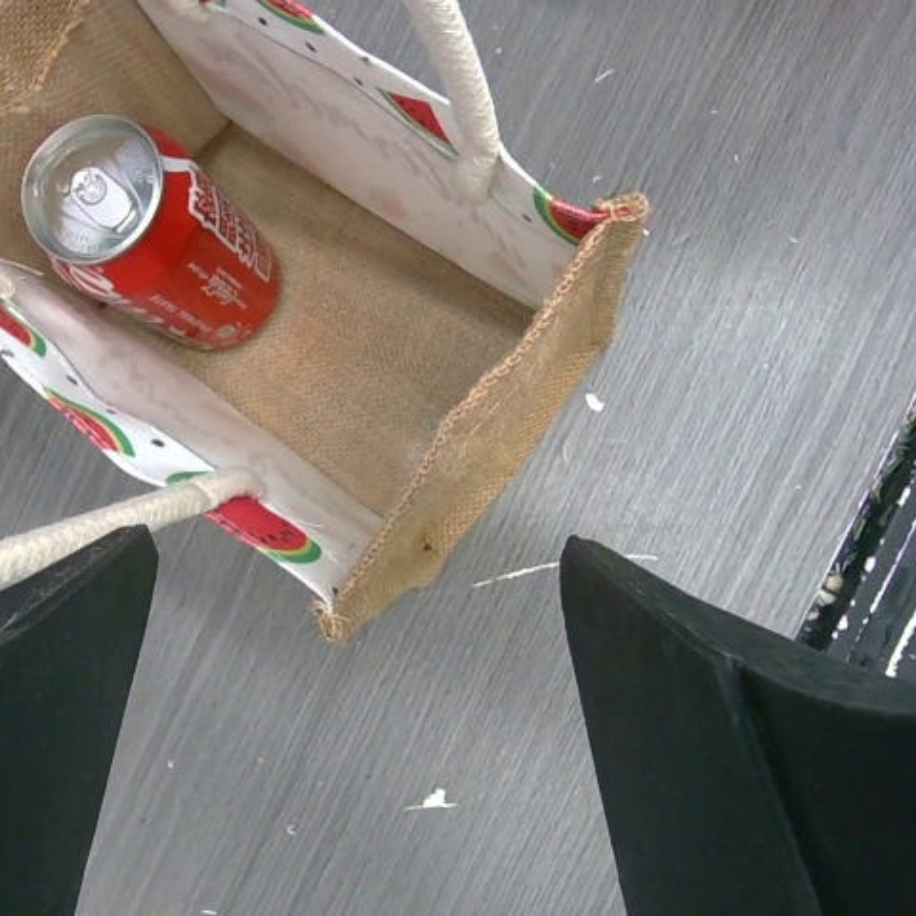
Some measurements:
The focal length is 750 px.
Q1. which is deeper the bag at (x=428, y=342) or the red can at (x=126, y=218)
A1. bag

Q2. Please tell me how long the red can at (x=126, y=218) is. In cm, please. Leave out the unit.
A2. 11.4

Q3. what is distance of the cream loop handle at (x=483, y=124) to the camera
In cm, please. Leave out the unit.
A3. 17.8

Q4. What's the actual width across the red can at (x=126, y=218), in cm? Leave out the unit.
A4. 6.0

